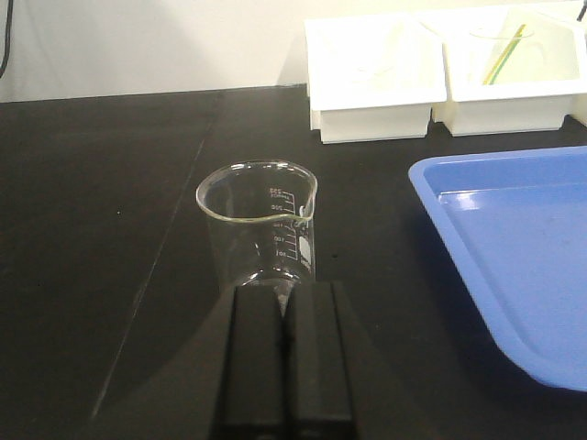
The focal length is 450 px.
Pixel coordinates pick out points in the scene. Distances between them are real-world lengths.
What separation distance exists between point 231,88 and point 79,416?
0.622m

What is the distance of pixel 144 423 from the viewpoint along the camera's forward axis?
63mm

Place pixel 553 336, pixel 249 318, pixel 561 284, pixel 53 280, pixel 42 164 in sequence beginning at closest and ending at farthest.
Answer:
1. pixel 249 318
2. pixel 553 336
3. pixel 561 284
4. pixel 53 280
5. pixel 42 164

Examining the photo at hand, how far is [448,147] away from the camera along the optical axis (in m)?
0.530

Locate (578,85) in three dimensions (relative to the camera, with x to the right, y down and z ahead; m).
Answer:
(0.325, -0.127, 0.499)

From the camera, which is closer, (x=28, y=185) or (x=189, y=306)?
(x=189, y=306)

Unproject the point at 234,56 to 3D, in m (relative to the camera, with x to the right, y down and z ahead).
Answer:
(-0.082, -0.246, 0.770)

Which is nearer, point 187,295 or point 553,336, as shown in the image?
point 553,336

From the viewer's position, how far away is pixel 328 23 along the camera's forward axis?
68.4 centimetres

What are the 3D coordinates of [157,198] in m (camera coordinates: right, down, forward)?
(-0.133, -0.002, 0.483)

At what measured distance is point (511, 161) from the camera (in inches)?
16.84

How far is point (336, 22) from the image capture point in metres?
0.684

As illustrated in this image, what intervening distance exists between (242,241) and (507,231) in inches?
9.42

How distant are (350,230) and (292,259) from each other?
0.400 feet

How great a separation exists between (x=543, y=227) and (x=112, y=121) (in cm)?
59.4

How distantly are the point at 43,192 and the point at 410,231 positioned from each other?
1.321 ft

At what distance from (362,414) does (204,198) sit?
22.0cm

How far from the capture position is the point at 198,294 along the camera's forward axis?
34.9 cm

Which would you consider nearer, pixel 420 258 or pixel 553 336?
pixel 553 336

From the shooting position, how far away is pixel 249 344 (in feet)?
0.288

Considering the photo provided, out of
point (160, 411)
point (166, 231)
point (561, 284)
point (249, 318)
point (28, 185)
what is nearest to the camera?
point (160, 411)

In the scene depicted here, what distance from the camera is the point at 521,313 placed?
0.999 feet

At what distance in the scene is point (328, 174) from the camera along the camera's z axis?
1.630 feet
